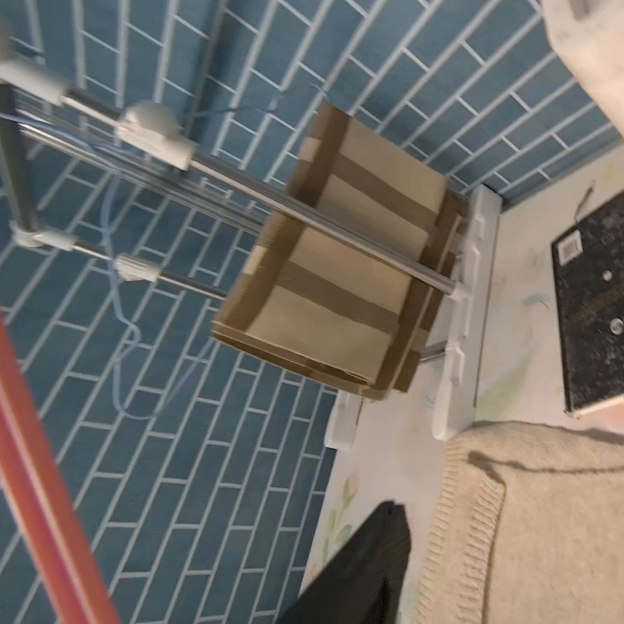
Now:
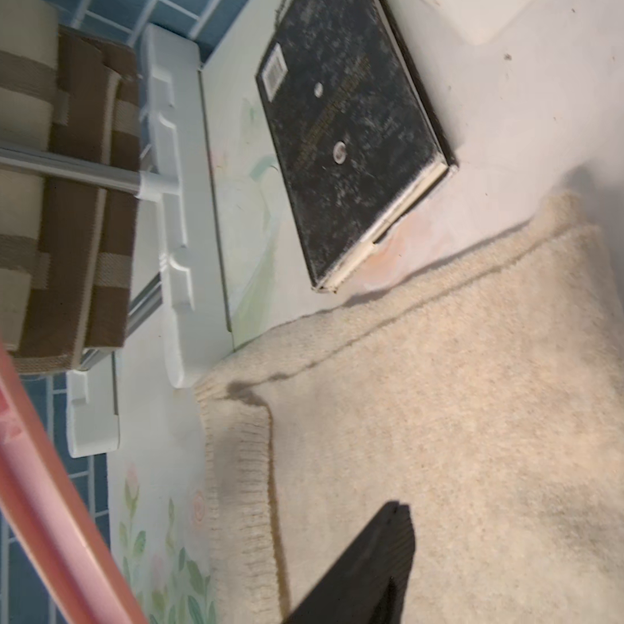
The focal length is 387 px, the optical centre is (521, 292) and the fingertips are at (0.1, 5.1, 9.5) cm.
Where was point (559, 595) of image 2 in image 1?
out of view
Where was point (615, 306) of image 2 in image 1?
out of view
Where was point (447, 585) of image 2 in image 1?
out of view
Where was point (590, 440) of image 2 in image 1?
out of view
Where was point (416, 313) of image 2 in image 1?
out of view
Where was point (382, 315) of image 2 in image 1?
out of view
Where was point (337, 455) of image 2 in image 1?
[560, 555]
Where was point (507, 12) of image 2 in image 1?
out of view
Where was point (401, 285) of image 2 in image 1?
out of view
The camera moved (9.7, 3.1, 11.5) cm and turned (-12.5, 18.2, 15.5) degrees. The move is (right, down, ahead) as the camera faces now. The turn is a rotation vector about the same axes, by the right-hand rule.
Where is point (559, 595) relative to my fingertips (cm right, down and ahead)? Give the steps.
Same point in image 1: out of view, so can't triangulate
Depth ≈ 18.2 cm
Right of the camera ≈ 1.8 cm
Down from the camera ≈ 13.3 cm
Offset = (right, down, depth) − fingertips = (1.8, 13.3, 18.2) − (0.1, 5.1, 9.5) = (1.7, 8.2, 8.7) cm
Between the fingers? no
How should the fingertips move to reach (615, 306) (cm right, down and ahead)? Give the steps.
Same point in image 1: out of view, so can't triangulate
Depth ≈ 17.5 cm
Right of the camera = (x − centre x) × depth ÷ focal length = (615 − 521) × 17.5 ÷ 387 = 4.3 cm
Down from the camera = (y − centre y) × depth ÷ focal length = (306 − 292) × 17.5 ÷ 387 = 0.6 cm
Offset = (right, down, depth) − fingertips = (4.3, 0.6, 17.5) − (0.1, 5.1, 9.5) = (4.2, -4.5, 8.0) cm
Between the fingers? no
